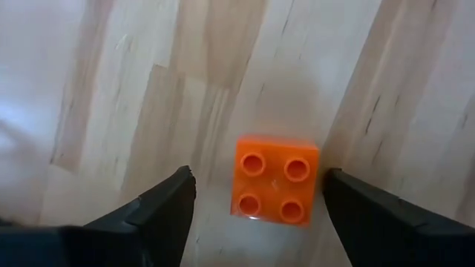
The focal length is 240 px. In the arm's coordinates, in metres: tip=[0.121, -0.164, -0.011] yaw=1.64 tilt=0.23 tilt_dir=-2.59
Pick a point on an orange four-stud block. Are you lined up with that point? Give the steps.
Orange four-stud block: at (274, 188)
Going straight down, the gripper lands at: (261, 177)
Error right in the picture ≈ 0.005 m
Error up in the picture ≈ 0.002 m
Picture right, in the arm's axes = (cos(yaw), sin(yaw)) = (cos(1.64), sin(1.64)) = (-0.069, 0.998)
Picture up, in the arm's axes = (-sin(yaw), cos(yaw)) = (-0.998, -0.069)
Move = error right × picture right + error up × picture up = 0.005 × (-0.069, 0.998) + 0.002 × (-0.998, -0.069) = (-0.002, 0.005) m
New position = tip + move = (0.121, -0.164) + (-0.002, 0.005) = (0.119, -0.159) m
Length of the move = √((-0.002)² + 0.005²) = 0.005 m
Lined up (within 0.02 m)? 0.005 < 0.02, so yes
